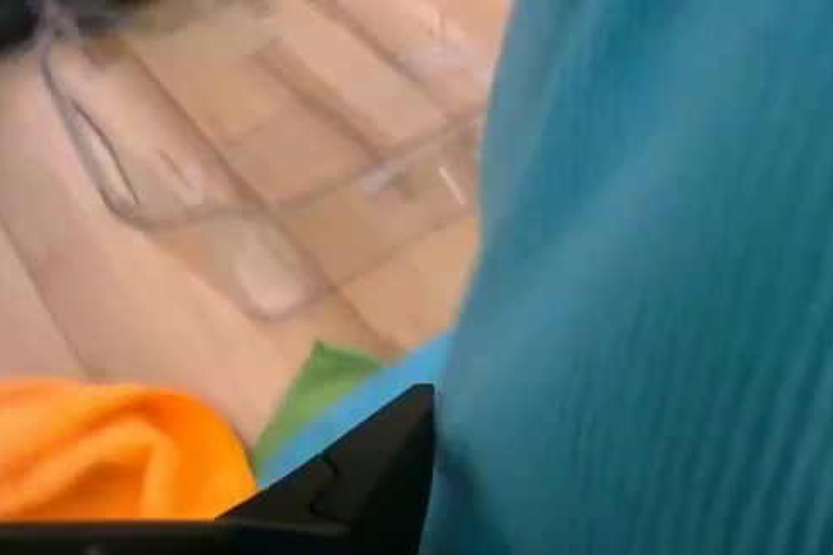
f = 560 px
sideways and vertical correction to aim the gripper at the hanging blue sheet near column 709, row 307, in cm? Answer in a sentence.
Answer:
The offset is 1.8 cm right and 3.2 cm up.
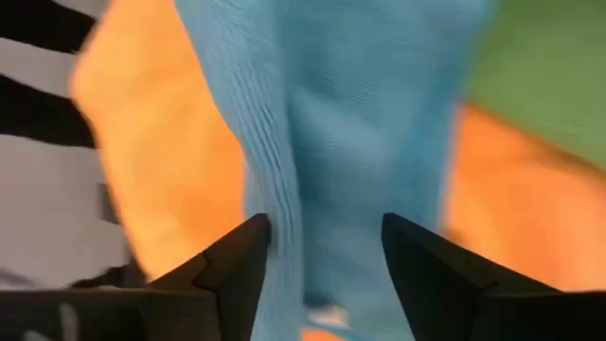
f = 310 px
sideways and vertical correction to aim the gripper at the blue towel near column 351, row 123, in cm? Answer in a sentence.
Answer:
The offset is 1.4 cm right and 2.6 cm up.
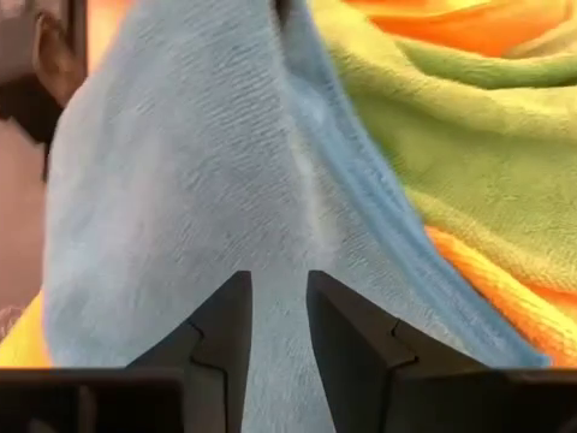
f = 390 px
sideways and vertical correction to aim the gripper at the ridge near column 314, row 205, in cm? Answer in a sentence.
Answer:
The offset is 1.4 cm right and 1.1 cm up.
